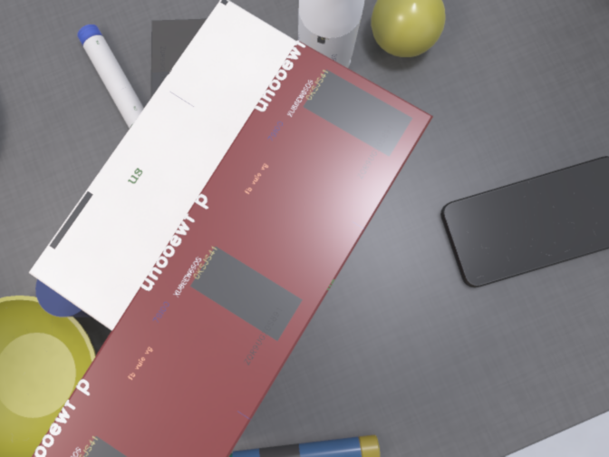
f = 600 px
- depth margin the bowl seen at [8, 375] over the box seen at [243, 268] (inches): 10.1
- the phone seen at [541, 221] observed depth (inches): 18.9
- the spot at pixel [91, 82] distance from the box seen at [243, 268] (inches): 14.3
- distance between the phone seen at [541, 221] and the marker seen at [111, 73] (inches): 14.2
- the marker seen at [111, 73] camera range (inches): 18.9
- the spot at pixel [157, 64] z-depth (inches): 18.5
